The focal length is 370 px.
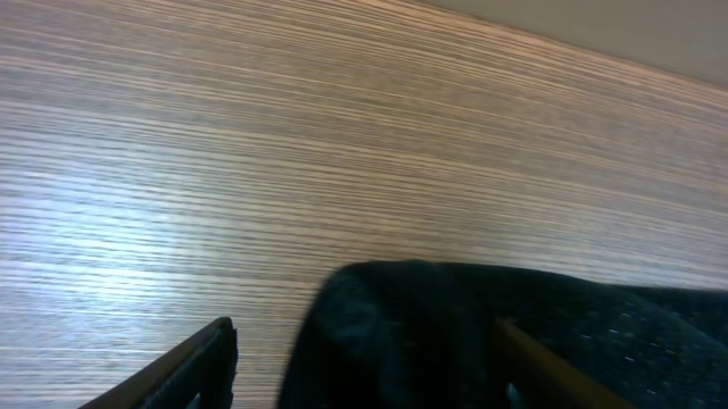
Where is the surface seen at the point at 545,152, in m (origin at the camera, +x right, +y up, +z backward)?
(0.110, 0.032, -0.223)

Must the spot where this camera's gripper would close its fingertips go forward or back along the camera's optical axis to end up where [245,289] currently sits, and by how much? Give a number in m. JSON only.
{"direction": "forward", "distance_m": 0.078}

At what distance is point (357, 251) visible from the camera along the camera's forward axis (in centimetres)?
18.7

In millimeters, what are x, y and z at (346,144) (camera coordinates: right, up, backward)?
(-10, 32, -198)

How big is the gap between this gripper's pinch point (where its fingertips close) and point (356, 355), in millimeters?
86

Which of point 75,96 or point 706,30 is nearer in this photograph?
point 75,96

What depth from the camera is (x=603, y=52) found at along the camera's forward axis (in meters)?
0.25

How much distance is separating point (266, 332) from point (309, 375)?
0.03 m

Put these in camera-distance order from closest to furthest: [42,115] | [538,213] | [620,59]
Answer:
[42,115], [538,213], [620,59]

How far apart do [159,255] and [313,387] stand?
93 millimetres

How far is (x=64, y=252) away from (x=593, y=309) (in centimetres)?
25.9

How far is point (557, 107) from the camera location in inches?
9.12

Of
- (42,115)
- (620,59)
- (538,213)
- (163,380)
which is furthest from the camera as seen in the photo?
(620,59)

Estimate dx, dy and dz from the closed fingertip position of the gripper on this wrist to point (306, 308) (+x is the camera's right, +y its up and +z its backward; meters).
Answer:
(-0.027, -0.016, -0.081)

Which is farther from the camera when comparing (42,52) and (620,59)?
(620,59)

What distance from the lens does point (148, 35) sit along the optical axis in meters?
0.19

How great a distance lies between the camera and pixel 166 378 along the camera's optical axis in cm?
6.3

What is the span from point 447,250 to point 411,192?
37mm

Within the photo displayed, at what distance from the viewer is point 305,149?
193 millimetres

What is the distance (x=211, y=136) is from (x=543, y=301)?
0.627 feet

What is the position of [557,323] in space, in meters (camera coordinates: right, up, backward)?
(0.100, -0.061, -0.190)

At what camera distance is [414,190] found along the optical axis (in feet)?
0.66

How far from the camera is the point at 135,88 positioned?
18.2 cm

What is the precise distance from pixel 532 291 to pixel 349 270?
9.8 cm

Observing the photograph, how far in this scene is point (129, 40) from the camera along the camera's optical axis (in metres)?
0.19

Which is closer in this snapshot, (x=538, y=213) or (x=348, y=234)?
(x=348, y=234)

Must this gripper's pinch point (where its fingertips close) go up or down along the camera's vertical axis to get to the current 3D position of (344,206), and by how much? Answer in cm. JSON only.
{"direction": "up", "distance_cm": 3.3}
